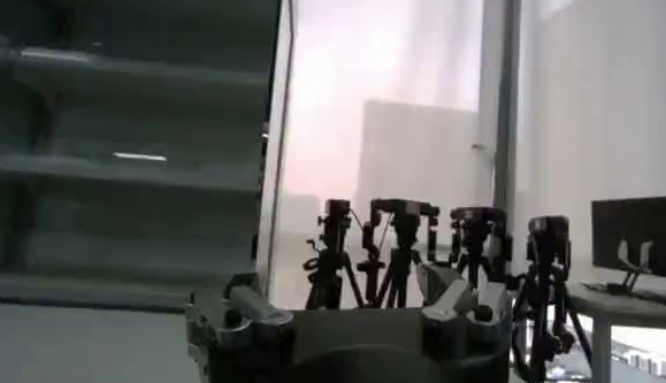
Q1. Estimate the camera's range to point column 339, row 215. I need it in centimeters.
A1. 124.7 cm.

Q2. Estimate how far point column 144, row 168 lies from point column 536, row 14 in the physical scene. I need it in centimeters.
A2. 197.7 cm.

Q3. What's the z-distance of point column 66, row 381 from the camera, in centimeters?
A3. 41.0 cm.

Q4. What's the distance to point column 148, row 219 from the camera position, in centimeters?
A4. 148.9 cm.

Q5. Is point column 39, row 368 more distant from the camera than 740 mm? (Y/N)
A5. N.

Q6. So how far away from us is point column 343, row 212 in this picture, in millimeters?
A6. 1230 mm.

